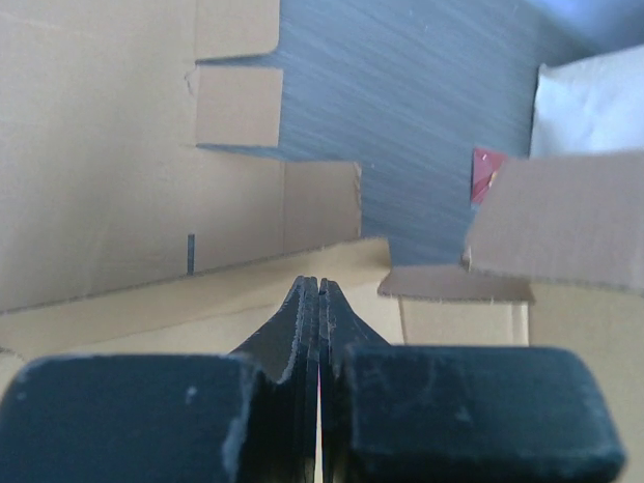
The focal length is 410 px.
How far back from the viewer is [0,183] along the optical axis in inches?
9.01

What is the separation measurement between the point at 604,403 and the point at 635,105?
48.2 cm

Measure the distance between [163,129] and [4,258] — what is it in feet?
0.391

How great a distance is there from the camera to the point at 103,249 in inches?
9.86

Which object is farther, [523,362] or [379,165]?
[379,165]

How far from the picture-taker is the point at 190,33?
28.0cm

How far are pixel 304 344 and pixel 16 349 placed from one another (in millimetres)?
164

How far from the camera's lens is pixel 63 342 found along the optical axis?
0.606 feet

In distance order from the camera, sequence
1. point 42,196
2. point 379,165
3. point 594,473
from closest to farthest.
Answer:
point 594,473 < point 42,196 < point 379,165

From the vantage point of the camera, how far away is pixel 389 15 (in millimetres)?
367

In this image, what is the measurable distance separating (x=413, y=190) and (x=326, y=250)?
20.5 cm

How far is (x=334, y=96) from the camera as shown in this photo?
0.335 meters

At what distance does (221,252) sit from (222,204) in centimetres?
3.3

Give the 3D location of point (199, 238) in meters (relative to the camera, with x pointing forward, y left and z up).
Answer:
(0.277, 0.083, 0.002)

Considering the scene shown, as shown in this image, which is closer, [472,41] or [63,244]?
[63,244]

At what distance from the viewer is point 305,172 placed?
307 millimetres

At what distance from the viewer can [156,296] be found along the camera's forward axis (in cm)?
18.3

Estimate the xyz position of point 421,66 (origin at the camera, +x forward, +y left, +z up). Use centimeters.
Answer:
(38.1, -9.4, 16.5)

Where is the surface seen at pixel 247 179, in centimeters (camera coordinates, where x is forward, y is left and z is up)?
(29.5, 5.4, 4.5)

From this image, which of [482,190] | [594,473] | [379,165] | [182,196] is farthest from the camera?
[482,190]

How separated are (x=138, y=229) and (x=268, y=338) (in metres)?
0.201

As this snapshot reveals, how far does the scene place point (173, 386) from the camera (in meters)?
0.032
